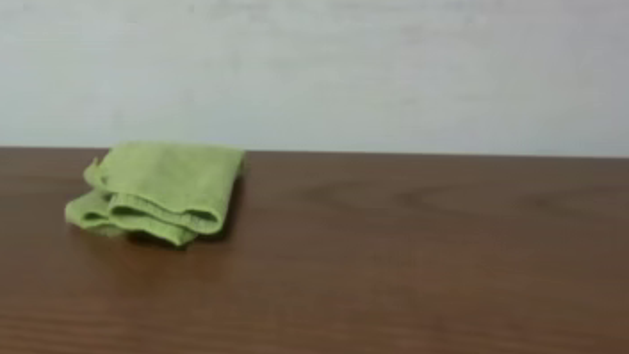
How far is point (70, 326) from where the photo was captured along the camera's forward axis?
367mm

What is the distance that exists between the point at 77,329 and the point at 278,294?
139mm

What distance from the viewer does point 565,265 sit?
1.441 ft

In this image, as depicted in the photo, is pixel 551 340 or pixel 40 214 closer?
pixel 551 340

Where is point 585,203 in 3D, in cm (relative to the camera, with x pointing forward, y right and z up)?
(52.9, 23.4, -2.5)

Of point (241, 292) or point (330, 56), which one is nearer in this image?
point (241, 292)

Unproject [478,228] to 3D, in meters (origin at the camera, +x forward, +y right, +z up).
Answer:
(0.490, 0.133, -0.043)

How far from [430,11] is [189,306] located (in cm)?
38.1

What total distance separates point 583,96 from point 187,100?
413 mm

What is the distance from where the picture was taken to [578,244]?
0.47 m

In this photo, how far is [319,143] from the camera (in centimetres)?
66.0

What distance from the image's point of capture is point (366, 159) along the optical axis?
615 mm

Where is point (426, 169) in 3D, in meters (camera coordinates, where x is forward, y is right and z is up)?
(0.592, 0.109, 0.006)

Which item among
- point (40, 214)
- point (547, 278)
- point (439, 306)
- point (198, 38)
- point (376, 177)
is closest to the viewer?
point (439, 306)

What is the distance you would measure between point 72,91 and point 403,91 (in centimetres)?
37.2

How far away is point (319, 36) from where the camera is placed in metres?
0.61

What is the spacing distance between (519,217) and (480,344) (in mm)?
175

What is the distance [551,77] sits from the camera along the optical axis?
616 mm

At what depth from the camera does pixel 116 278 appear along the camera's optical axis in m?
0.42

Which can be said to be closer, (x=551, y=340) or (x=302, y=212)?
(x=551, y=340)

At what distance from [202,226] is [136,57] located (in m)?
0.27

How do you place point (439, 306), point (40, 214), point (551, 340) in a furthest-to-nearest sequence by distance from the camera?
point (40, 214), point (439, 306), point (551, 340)

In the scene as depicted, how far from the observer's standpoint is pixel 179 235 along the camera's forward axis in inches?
17.51
